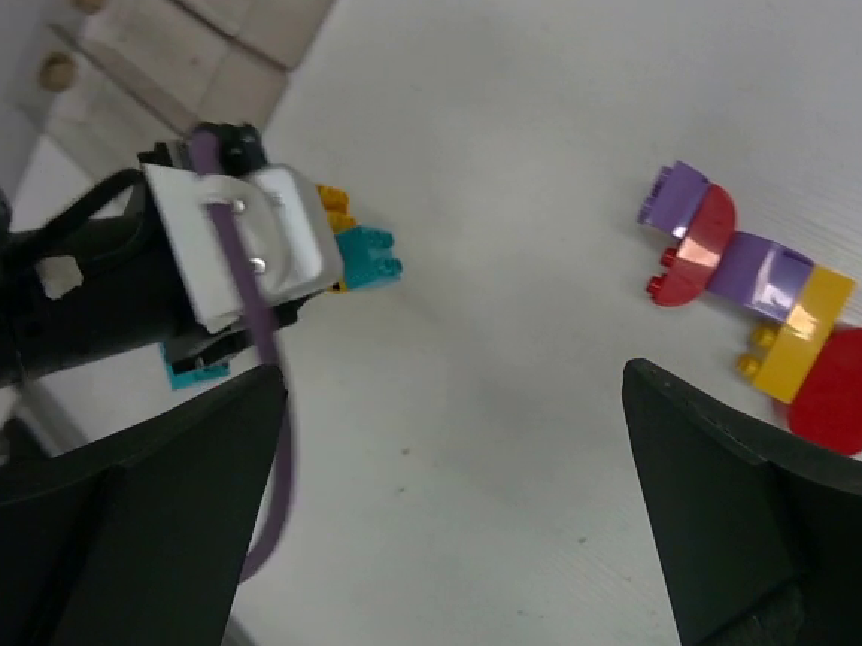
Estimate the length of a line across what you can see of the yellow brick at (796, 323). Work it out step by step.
Actual span ≈ 6.2 cm
Edges: (761, 389), (827, 269)
Span in pixels = √((827 - 761)² + (389 - 269)²) = 137 px
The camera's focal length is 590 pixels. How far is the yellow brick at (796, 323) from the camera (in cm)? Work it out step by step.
Distance from the camera = focal length · actual span / span in pixels = 590 · 6.2 / 137 = 26.7 cm
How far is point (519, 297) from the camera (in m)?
0.373
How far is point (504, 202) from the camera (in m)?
0.381
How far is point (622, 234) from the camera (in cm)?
34.8
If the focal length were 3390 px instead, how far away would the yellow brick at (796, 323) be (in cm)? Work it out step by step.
Distance from the camera = focal length · actual span / span in pixels = 3390 · 6.2 / 137 = 153.4 cm
